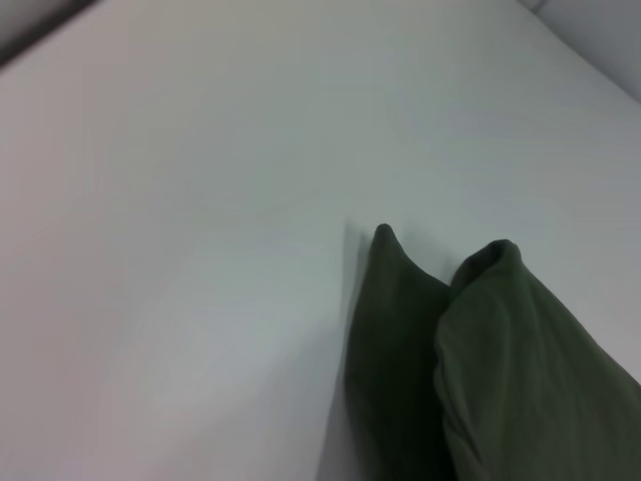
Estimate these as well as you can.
the point at (176, 284) depth estimate: 25.1 cm
the point at (179, 311) depth estimate: 24.4 cm
measured depth of the point at (613, 155): 70.3 cm
viewer distance to the point at (208, 363): 23.6 cm
